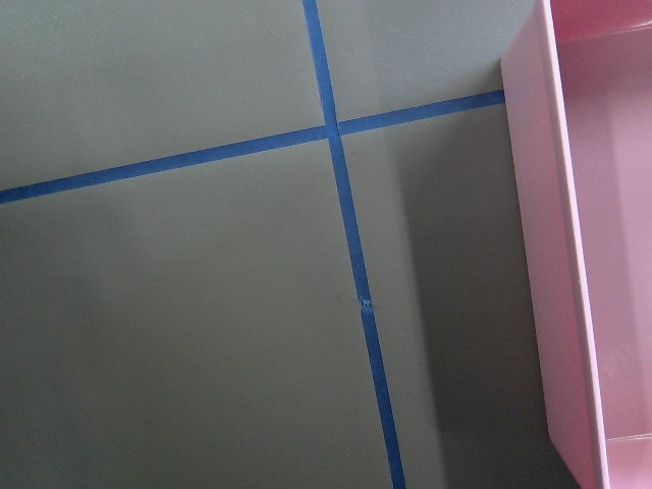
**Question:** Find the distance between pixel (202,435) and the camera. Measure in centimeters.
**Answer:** ~38.3 centimeters

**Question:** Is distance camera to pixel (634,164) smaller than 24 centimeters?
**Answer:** no

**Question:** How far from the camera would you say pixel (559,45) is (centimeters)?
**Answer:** ~34.2 centimeters

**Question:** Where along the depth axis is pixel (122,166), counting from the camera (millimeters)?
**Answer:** ~369 millimeters

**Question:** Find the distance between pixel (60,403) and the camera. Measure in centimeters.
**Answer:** ~38.8 centimeters

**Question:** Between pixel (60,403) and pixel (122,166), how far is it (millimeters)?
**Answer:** ~201 millimeters

